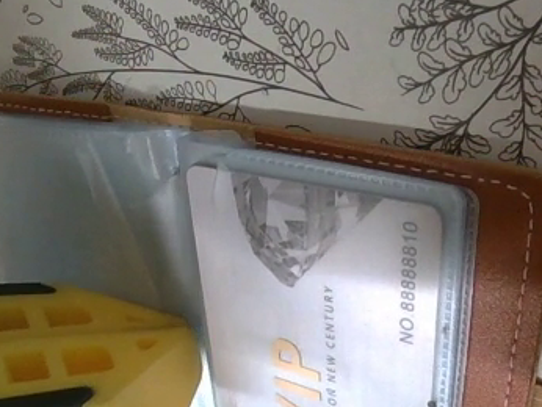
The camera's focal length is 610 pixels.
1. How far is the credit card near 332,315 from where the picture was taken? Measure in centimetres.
~11.8 cm
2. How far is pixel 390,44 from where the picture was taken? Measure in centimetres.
~10.2 cm
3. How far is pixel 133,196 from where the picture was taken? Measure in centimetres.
~14.1 cm
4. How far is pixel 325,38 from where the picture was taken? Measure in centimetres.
~10.9 cm
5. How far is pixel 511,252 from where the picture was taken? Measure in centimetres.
~9.7 cm
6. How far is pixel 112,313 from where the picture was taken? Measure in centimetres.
~14.8 cm
